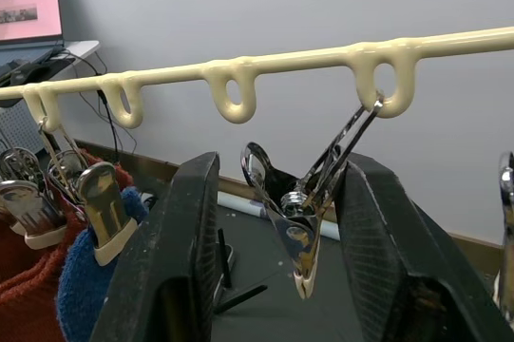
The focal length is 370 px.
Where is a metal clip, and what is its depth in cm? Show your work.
Pixel: (295, 203)
Edge pixels: (242, 158), (333, 192)
Span in pixels = sqrt((333 - 242)^2 + (192 - 158)^2) = 97 px
Actual span: about 2.7 cm
Depth = focal length * actual span / span in pixels = 370 * 2.7 / 97 = 10.3 cm
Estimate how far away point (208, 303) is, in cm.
6.7
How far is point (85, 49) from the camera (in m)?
1.029
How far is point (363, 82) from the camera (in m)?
0.097
